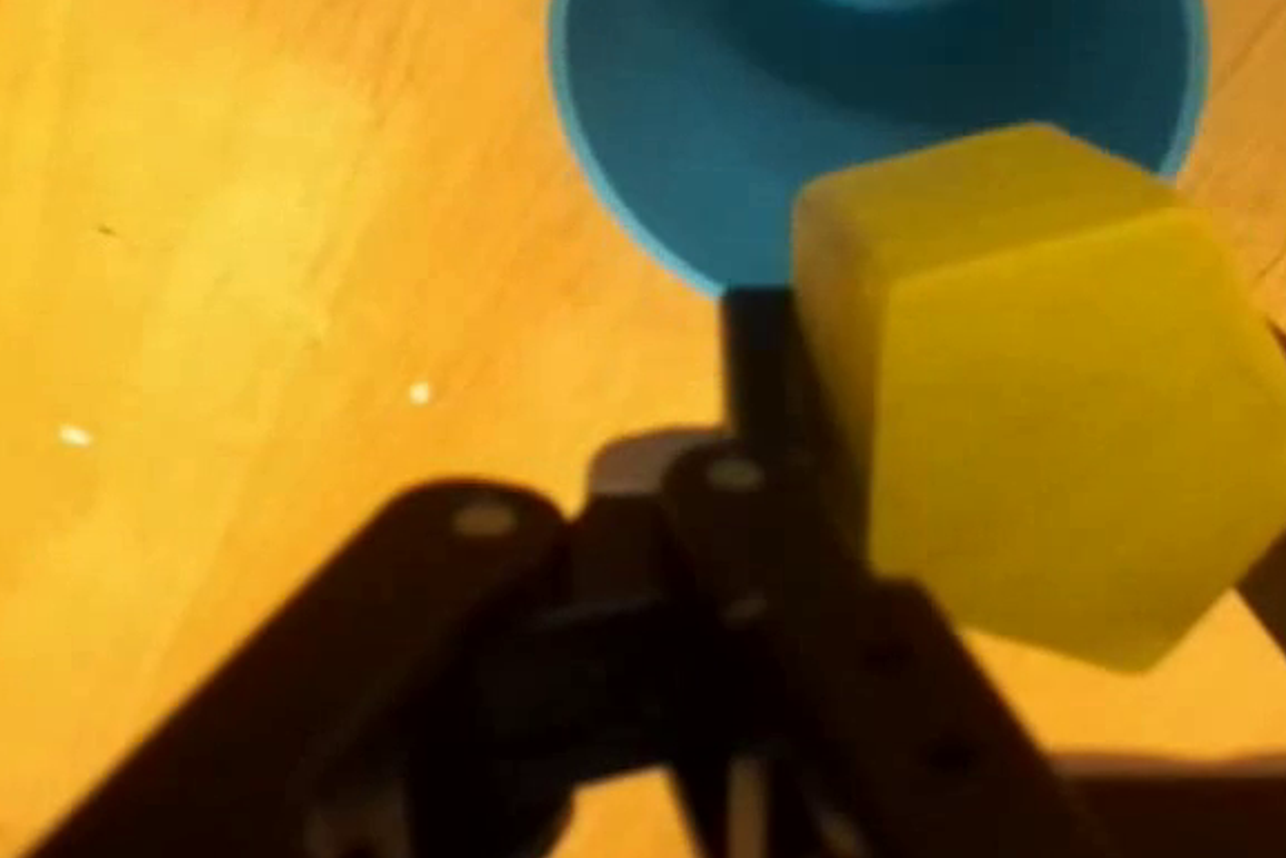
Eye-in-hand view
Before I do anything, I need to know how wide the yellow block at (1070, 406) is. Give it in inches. Around 1.4 inches, I'd say.
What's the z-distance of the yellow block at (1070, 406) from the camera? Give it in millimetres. 130 millimetres, roughly.
